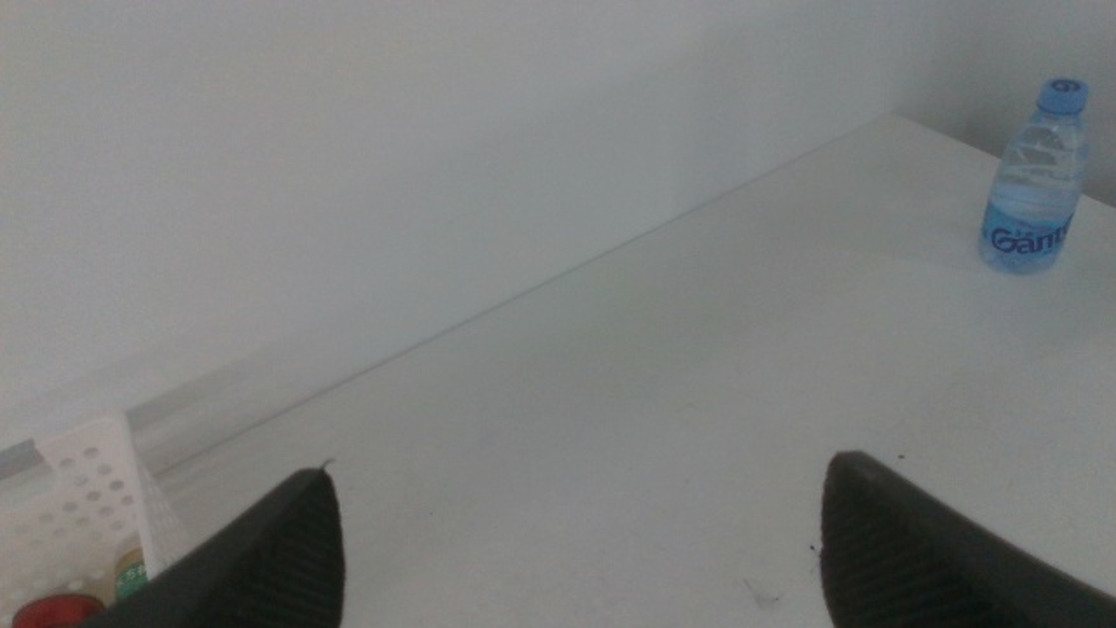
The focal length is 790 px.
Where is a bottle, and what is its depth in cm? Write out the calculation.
Position in the image: (1040, 175)
Edge pixels: (1011, 273), (1069, 79)
Span in the image = √((1069 − 1011)² + (273 − 79)²) = 202 px
Physical span ≈ 16.4 cm
Depth = focal length × physical span / span in the image = 790 × 16.4 / 202 = 64.1 cm
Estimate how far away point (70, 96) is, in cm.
47.8
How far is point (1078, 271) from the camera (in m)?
0.66
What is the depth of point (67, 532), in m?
0.53
